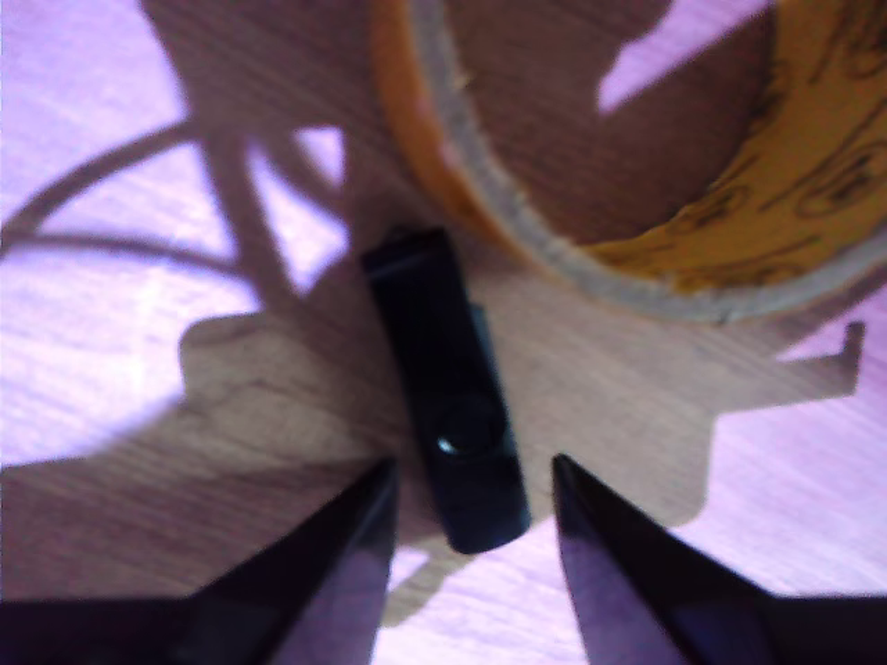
[request] Planning a pinch grasp on the USB drive at [446, 389]: how wide is it in centimeters?
[reply] 1.8 cm
[request] What's the end-to-end length of the USB drive at [446, 389] in centimeters?
[reply] 6.9 cm
[request] What's the distance from my viewpoint to the tape roll at [652, 182] in centimeters?
[reply] 13.1 cm
